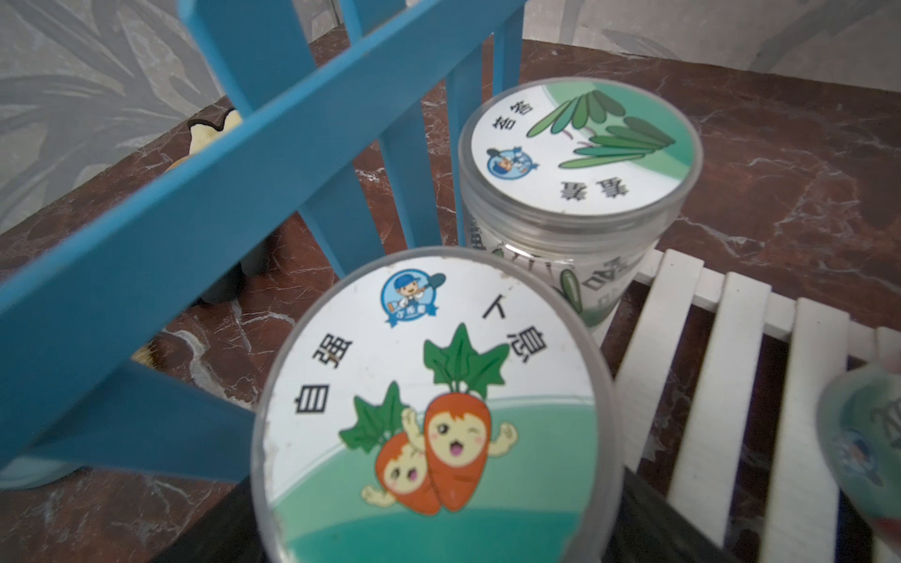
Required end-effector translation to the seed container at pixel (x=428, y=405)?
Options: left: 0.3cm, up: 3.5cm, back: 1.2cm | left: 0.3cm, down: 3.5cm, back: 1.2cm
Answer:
left: 0.3cm, up: 3.5cm, back: 1.2cm
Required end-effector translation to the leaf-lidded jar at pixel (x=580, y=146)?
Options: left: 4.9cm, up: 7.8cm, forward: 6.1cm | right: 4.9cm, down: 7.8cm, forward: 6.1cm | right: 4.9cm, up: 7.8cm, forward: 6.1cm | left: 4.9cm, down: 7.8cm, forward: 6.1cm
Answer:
right: 4.9cm, up: 7.8cm, forward: 6.1cm
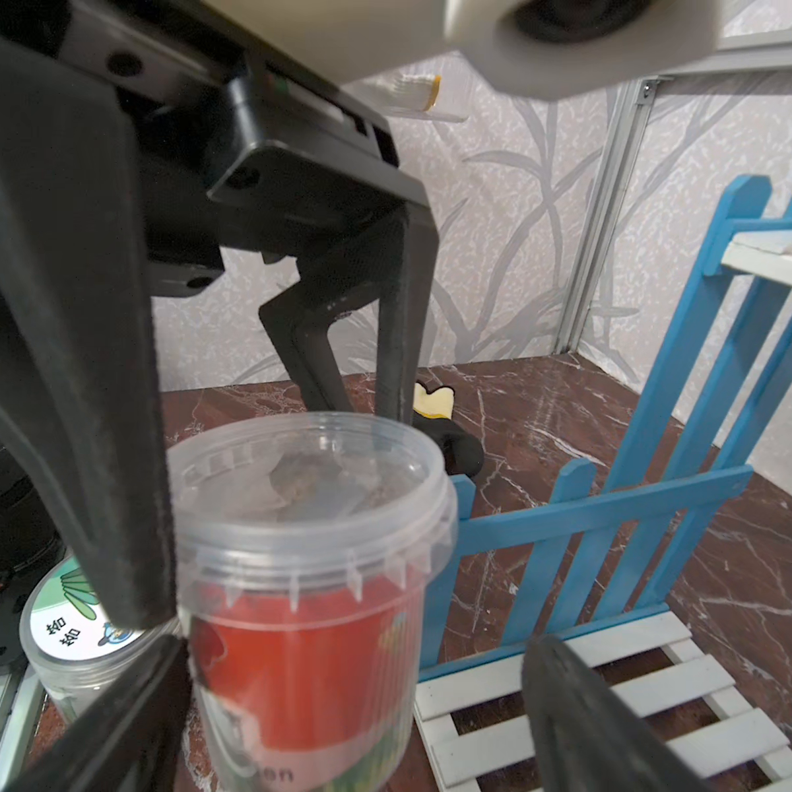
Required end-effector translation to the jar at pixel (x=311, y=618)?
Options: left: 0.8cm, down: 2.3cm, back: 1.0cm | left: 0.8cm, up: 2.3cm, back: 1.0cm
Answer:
left: 0.8cm, up: 2.3cm, back: 1.0cm
